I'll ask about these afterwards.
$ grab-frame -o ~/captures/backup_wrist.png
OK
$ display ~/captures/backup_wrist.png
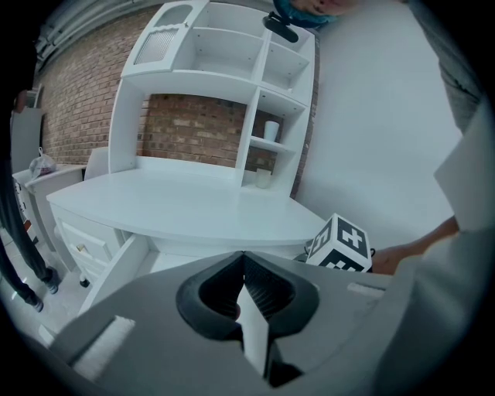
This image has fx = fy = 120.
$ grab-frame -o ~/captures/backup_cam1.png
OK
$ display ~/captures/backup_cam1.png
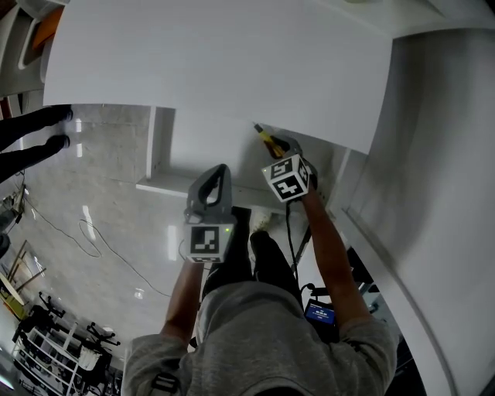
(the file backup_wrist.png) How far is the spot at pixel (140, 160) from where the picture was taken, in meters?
0.60
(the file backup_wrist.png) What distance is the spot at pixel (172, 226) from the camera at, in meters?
0.21
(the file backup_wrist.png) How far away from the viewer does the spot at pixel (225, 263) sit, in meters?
0.08
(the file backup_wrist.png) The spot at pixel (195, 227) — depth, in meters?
0.23
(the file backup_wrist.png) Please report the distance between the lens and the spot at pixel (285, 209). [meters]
0.43
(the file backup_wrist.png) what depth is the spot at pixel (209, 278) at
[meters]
0.06
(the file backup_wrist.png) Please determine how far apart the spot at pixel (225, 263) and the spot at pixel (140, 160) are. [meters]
0.92
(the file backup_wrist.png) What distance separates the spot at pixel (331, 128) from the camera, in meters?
0.69
